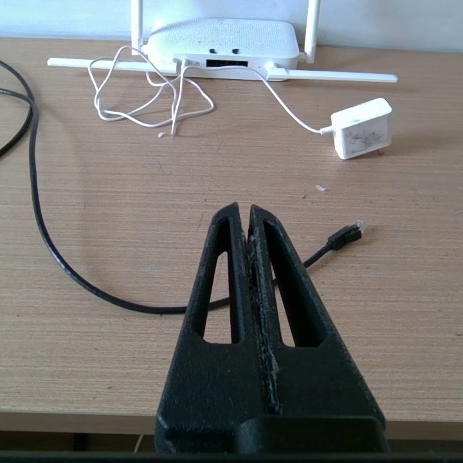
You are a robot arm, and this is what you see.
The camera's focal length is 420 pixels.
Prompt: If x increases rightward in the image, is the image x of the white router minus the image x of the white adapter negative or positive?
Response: negative

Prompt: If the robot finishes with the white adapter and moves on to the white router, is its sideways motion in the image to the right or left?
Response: left

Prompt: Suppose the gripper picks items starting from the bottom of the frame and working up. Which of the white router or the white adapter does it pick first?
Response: the white adapter

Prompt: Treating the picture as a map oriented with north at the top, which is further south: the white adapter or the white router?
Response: the white adapter

